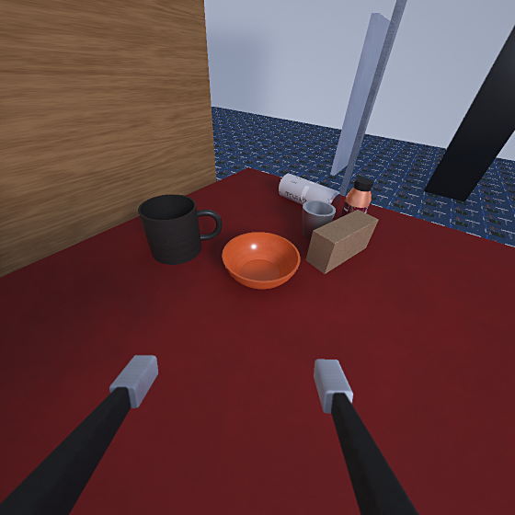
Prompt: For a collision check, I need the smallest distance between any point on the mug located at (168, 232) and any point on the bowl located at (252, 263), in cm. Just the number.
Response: 4

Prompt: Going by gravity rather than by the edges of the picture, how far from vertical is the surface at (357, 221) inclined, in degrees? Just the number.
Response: 90

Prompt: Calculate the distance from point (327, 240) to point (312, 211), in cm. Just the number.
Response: 12

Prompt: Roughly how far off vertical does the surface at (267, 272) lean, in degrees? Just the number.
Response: 90

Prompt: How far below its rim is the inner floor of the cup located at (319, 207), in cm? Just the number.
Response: 5

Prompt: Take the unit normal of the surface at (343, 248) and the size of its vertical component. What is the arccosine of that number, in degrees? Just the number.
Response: 90

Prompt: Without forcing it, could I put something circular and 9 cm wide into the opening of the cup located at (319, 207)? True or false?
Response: False

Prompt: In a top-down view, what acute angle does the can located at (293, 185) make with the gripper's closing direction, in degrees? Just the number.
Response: 42

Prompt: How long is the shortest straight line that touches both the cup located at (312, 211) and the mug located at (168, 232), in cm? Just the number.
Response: 14

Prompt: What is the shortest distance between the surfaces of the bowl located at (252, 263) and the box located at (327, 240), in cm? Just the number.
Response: 3

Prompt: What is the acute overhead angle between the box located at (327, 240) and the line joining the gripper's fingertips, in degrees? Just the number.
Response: 39

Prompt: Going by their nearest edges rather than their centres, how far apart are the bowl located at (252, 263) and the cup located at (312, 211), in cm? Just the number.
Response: 7

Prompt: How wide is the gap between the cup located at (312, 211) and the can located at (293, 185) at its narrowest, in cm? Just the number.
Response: 4

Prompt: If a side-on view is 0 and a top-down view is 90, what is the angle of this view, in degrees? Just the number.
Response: 41

